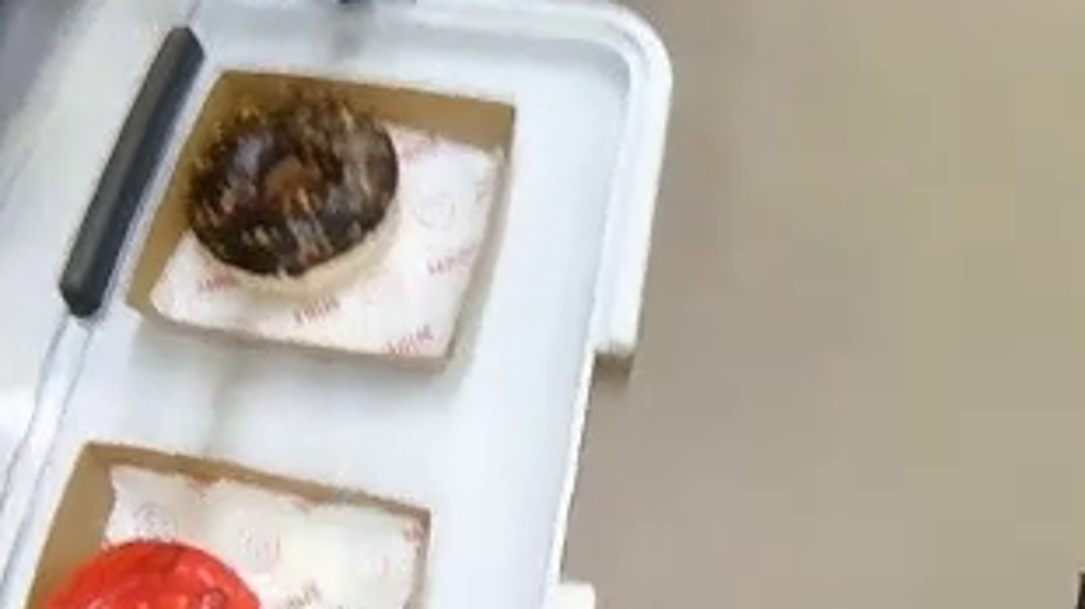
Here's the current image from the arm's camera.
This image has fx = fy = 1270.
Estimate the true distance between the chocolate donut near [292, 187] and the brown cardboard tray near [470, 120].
Around 8 centimeters, point to point.

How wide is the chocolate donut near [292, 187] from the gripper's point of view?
About 9 centimeters, judging by the image.

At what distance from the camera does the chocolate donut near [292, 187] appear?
I'd say 52 centimeters.

